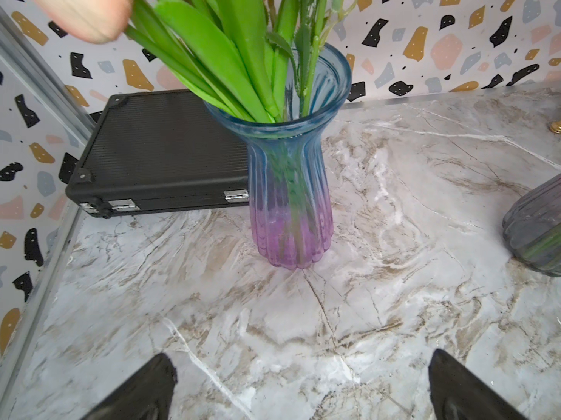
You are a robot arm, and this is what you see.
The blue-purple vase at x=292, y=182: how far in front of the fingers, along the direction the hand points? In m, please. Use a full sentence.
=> Moving straight along its axis, the tool tip reaches the level of the blue-purple vase at x=292, y=182 after 0.144 m.
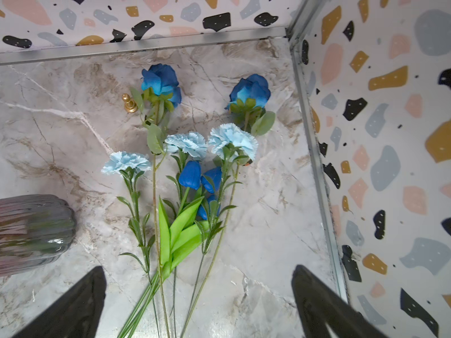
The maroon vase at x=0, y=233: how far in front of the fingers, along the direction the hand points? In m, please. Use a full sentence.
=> Moving straight along its axis, the tool tip reaches the level of the maroon vase at x=0, y=233 after 0.095 m.
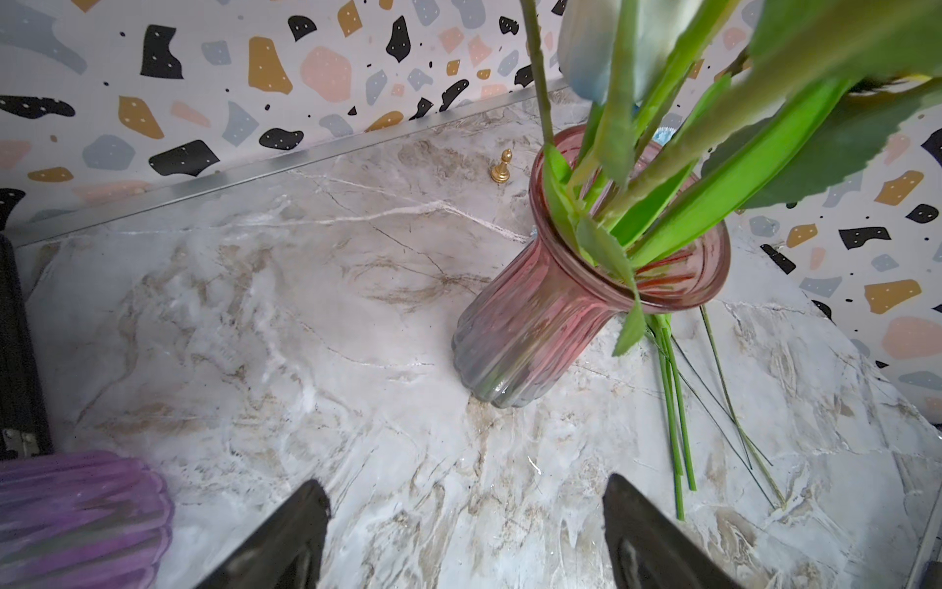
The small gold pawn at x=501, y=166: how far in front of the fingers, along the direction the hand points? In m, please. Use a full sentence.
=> Moving straight along its axis, the tool tip reaches the level of the small gold pawn at x=501, y=166 after 0.400 m.
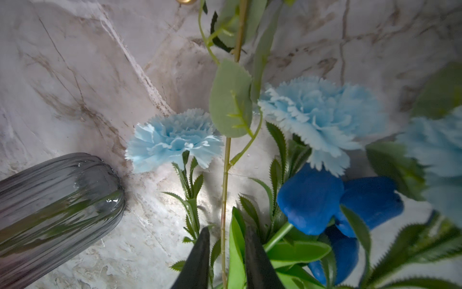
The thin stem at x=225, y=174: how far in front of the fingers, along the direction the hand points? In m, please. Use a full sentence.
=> Moving straight along its axis, the tool tip reaches the level of the thin stem at x=225, y=174 after 0.063 m.
